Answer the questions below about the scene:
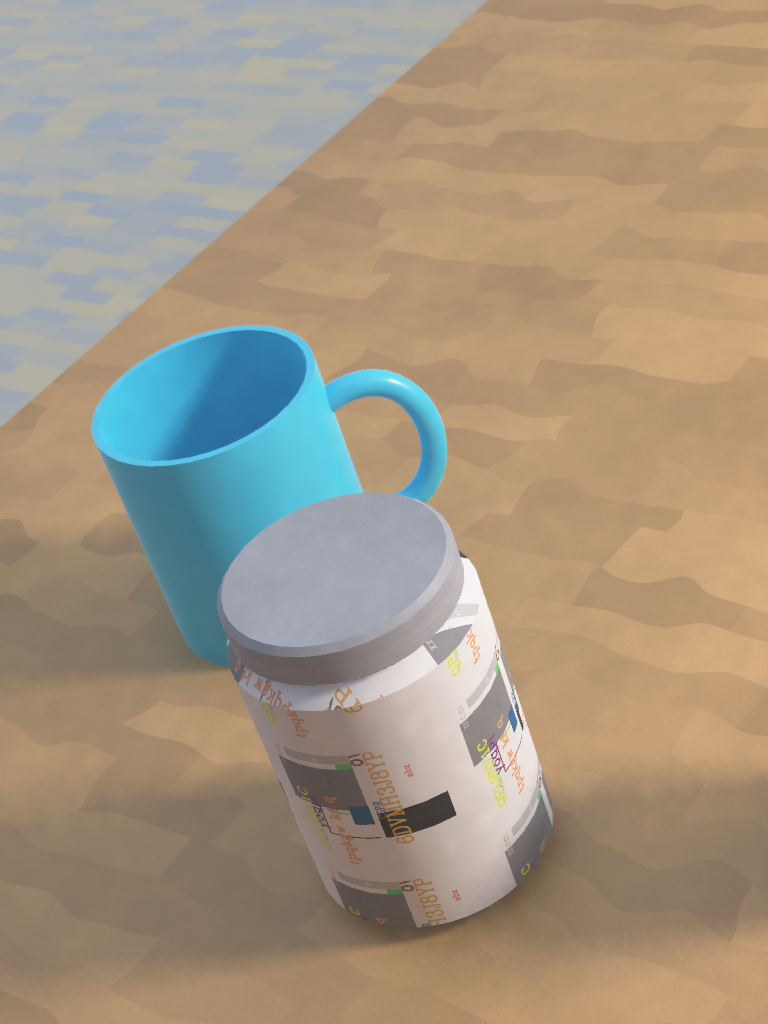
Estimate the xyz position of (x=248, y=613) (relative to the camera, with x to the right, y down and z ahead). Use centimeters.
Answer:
(-3.9, 2.9, 58.7)

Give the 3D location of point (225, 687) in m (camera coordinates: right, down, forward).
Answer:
(-0.059, 0.065, 0.757)

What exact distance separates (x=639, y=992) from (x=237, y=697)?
0.705 ft

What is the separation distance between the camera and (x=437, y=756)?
59.1 centimetres

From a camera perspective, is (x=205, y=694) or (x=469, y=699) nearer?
(x=469, y=699)

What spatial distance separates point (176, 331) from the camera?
97.9 centimetres

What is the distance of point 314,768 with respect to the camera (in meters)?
0.594

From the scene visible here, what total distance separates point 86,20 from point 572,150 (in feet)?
8.697

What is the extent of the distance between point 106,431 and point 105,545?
11.5cm

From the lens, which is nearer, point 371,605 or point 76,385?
point 371,605

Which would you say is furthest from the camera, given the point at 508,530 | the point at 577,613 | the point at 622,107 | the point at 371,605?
the point at 622,107

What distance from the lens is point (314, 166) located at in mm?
1077

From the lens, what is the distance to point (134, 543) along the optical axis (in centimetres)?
84.8

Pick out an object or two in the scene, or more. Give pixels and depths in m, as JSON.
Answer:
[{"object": "jar", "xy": [386, 708], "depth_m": 0.575}]

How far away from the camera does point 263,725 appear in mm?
598

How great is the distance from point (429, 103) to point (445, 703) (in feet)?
1.911

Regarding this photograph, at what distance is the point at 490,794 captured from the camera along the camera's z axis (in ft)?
2.000

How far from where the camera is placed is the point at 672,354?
33.31 inches
